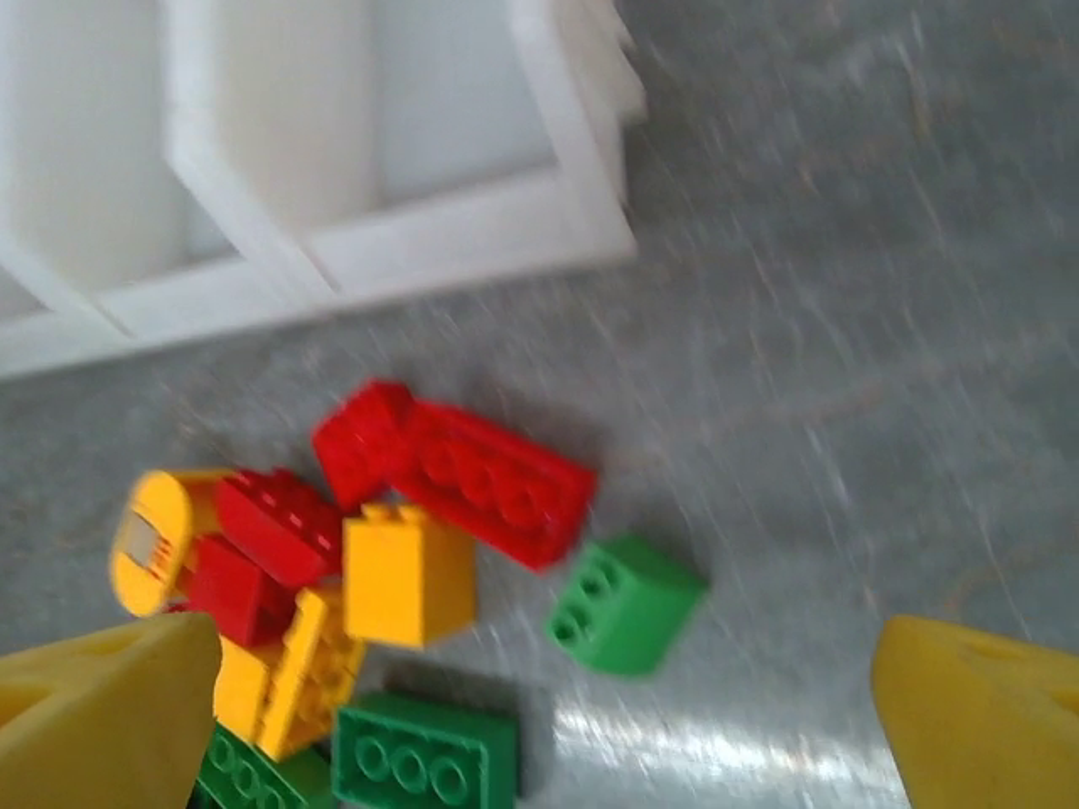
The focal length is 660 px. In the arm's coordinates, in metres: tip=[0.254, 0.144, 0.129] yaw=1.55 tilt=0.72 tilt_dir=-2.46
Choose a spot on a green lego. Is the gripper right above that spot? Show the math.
Green lego: at (624, 607)
Spot straight below the gripper: (738, 544)
Gap right in the image ≈ -0.024 m
Gap up in the image ≈ -0.015 m
Image right, in the arm's axes = (cos(yaw), sin(yaw)) = (cos(1.55), sin(1.55)) = (0.021, 1.000)
Image up, in the arm's axes = (-sin(yaw), cos(yaw)) = (-1.000, 0.021)
Move = gap right × image right + gap up × image up = -0.024 × (0.021, 1.000) + (-0.015) × (-1.000, 0.021) = (0.014, -0.024) m
New position = tip + move = (0.254, 0.144) + (0.014, -0.024) = (0.268, 0.120) m
Distance to move = √(0.014² + (-0.024)²) = 0.028 m
Lined up (within 0.02 m)? 0.028 ≥ 0.02, so no
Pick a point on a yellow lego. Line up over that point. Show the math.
Yellow lego: at (410, 563)
Spot straight below the gripper: (738, 544)
Gap right in the image ≈ -0.095 m
Gap up in the image ≈ -0.009 m
Image right, in the arm's axes = (cos(yaw), sin(yaw)) = (cos(1.55), sin(1.55)) = (0.021, 1.000)
Image up, in the arm's axes = (-sin(yaw), cos(yaw)) = (-1.000, 0.021)
Move = gap right × image right + gap up × image up = -0.095 × (0.021, 1.000) + (-0.009) × (-1.000, 0.021) = (0.007, -0.095) m
New position = tip + move = (0.254, 0.144) + (0.007, -0.095) = (0.261, 0.049) m
Distance to move = √(0.007² + (-0.095)²) = 0.095 m
Lined up before the move (within 0.02 m)? 0.095 ≥ 0.02, so no
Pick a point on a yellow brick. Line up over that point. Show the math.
Yellow brick: at (241, 686)
Spot straight below the gripper: (738, 544)
Gap right in the image ≈ -0.174 m
Gap up in the image ≈ -0.061 m
Image right, in the arm's axes = (cos(yaw), sin(yaw)) = (cos(1.55), sin(1.55)) = (0.021, 1.000)
Image up, in the arm's axes = (-sin(yaw), cos(yaw)) = (-1.000, 0.021)
Move = gap right × image right + gap up × image up = -0.174 × (0.021, 1.000) + (-0.061) × (-1.000, 0.021) = (0.057, -0.175) m
New position = tip + move = (0.254, 0.144) + (0.057, -0.175) = (0.311, -0.031) m
Distance to move = √(0.057² + (-0.175)²) = 0.184 m
Lined up before the move (within 0.02 m)? 0.184 ≥ 0.02, so no
